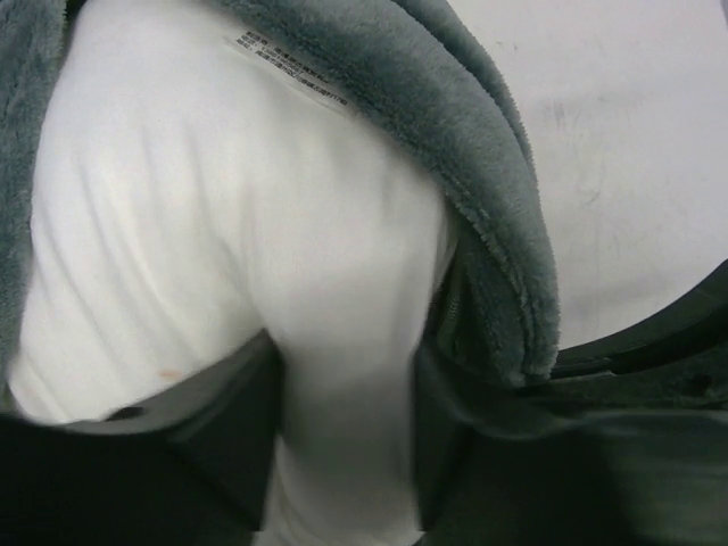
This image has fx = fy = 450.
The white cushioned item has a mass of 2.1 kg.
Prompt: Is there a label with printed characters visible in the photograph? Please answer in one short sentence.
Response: Yes, a label with printed characters is visible near the top.

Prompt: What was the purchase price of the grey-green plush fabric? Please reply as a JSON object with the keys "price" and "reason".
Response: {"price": null, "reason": "The purchase price cannot be determined from the photograph."}

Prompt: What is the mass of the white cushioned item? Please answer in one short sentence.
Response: The white cushioned item has a mass of 2.1 kg.

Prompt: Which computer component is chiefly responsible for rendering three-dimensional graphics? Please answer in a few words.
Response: The graphics processing unit (GPU).

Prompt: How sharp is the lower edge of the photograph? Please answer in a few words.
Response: Noticeably blurred.

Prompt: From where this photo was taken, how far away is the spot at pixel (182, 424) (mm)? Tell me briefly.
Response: It's about 67 mm away.

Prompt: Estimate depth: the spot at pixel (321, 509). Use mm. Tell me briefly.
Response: It's roughly 135 mm from the lens.

